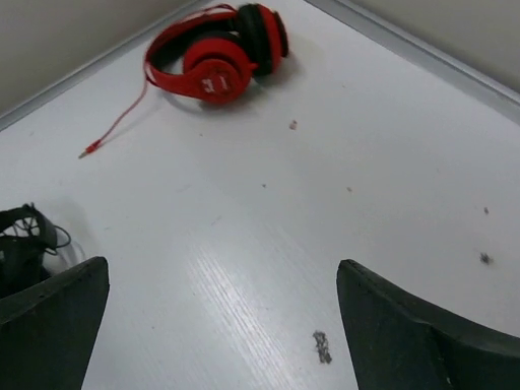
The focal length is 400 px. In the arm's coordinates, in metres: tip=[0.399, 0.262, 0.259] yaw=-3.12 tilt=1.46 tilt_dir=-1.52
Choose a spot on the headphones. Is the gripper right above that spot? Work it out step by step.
Headphones: at (225, 46)
Spot straight below the gripper: (285, 386)
Error right in the image ~ -0.039 m
Error up in the image ~ 0.359 m
Image right, in the arm's axes = (cos(yaw), sin(yaw)) = (cos(-3.12), sin(-3.12)) = (-1.000, -0.022)
Image up, in the arm's axes = (-sin(yaw), cos(yaw)) = (0.022, -1.000)
Move = error right * image right + error up * image up = -0.039 * (-1.000, -0.022) + 0.359 * (0.022, -1.000) = (0.047, -0.358) m
Target = tip + move = (0.399, 0.262) + (0.047, -0.358) = (0.446, -0.096) m
Distance to move = sqrt(0.047**2 + (-0.358)**2) = 0.361 m
Lined up (within 0.02 m)? 0.361 >= 0.02, so no
